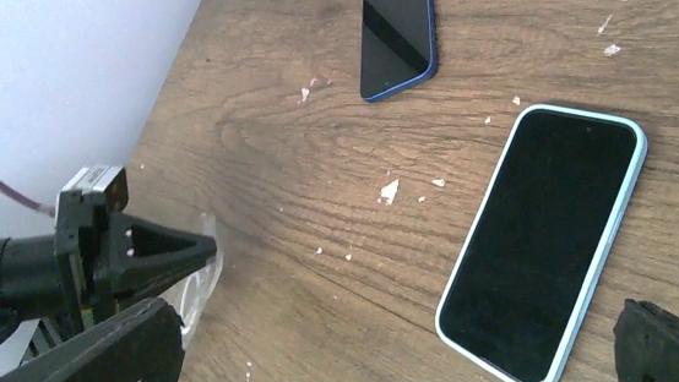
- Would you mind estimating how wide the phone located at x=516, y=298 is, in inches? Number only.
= 3.0
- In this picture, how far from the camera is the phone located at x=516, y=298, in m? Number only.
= 0.255
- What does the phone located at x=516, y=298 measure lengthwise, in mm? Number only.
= 151
